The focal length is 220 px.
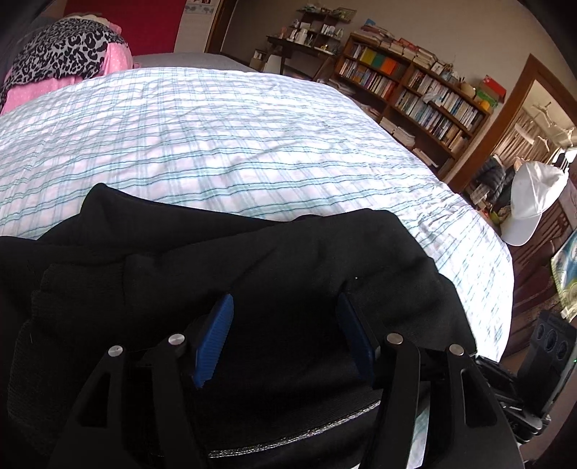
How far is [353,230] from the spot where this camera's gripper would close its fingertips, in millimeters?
79

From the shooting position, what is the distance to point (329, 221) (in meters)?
0.169

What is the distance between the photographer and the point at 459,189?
163.6 cm

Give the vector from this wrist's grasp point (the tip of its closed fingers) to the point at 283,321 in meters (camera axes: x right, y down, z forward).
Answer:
(0.000, 0.012, -0.012)

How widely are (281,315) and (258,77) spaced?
636 millimetres

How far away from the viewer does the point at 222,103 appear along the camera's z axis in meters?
0.366

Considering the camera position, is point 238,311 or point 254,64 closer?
point 238,311

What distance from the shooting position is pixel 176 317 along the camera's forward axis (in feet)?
0.331

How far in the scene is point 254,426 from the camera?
7.7 centimetres

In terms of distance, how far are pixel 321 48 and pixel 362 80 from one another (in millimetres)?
853

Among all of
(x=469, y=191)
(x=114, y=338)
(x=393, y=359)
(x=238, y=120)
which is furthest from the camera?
(x=469, y=191)

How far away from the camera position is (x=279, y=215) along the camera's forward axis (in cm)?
21.9

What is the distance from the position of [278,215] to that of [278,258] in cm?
8.8

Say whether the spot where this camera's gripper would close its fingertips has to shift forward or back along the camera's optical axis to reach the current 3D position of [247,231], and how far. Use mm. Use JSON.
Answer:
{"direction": "forward", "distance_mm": 47}

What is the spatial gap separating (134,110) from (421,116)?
2172 millimetres

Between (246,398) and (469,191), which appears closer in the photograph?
(246,398)

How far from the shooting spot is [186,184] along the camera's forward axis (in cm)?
20.8

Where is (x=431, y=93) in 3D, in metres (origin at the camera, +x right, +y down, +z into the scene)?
(1.299, -1.282, 1.328)

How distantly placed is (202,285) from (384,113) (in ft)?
7.629

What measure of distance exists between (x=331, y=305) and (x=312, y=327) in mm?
19

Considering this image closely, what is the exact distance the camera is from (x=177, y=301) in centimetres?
10.5

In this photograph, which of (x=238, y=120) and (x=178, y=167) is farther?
(x=238, y=120)

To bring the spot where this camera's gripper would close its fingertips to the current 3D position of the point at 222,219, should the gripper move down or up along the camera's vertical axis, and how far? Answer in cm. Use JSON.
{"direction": "up", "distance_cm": 5.0}

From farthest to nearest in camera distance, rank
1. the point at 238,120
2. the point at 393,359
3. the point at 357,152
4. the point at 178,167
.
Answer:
1. the point at 357,152
2. the point at 238,120
3. the point at 178,167
4. the point at 393,359

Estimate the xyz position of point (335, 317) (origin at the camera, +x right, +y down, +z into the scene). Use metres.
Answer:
(0.030, 0.048, 0.127)

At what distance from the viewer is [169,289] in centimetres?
10.7

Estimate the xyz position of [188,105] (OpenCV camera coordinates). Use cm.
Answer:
(-17.6, -24.1, 32.6)
